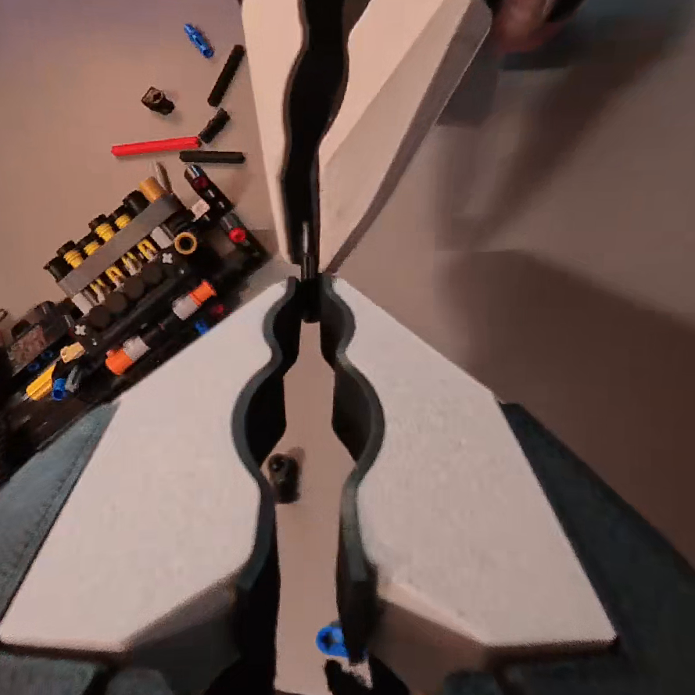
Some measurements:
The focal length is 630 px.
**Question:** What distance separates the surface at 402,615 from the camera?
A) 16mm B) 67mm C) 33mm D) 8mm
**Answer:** B

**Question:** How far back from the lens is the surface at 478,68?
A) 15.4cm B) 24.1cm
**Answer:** B

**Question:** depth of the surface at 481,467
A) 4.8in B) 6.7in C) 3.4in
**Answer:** C

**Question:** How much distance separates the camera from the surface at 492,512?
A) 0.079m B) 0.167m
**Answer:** A

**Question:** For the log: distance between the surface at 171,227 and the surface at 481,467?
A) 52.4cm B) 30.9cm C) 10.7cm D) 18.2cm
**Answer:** D

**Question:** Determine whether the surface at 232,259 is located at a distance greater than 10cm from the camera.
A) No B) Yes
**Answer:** B

